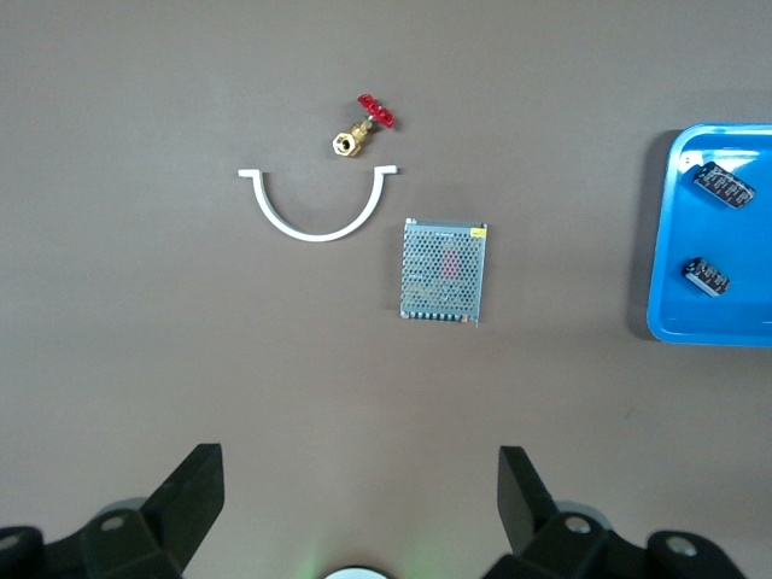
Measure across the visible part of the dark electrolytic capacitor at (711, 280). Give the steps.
True size ≈ 5.5 cm
Edges: (688, 263), (724, 291)
Size in the image = sqrt((724 - 688)^2 + (291 - 263)^2) = 46 px
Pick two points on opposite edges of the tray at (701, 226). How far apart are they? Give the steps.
True size ≈ 26.4 cm
Edges: (709, 124), (709, 344)
Size in the image = 344 - 124 = 220 px
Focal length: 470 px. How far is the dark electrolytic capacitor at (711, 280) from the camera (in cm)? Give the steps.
Depth = focal length * true size / size in the image = 470 * 5.5 / 46 = 56.2 cm
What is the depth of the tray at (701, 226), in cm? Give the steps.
Depth = focal length * true size / size in the image = 470 * 26.4 / 220 = 56.4 cm
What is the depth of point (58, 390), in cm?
68.5
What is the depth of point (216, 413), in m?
0.676
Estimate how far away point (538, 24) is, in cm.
54.8
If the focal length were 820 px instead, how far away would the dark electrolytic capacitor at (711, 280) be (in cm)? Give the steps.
Depth = focal length * true size / size in the image = 820 * 5.5 / 46 = 98.0 cm
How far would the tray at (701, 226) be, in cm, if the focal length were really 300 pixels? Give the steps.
Depth = focal length * true size / size in the image = 300 * 26.4 / 220 = 36.0 cm
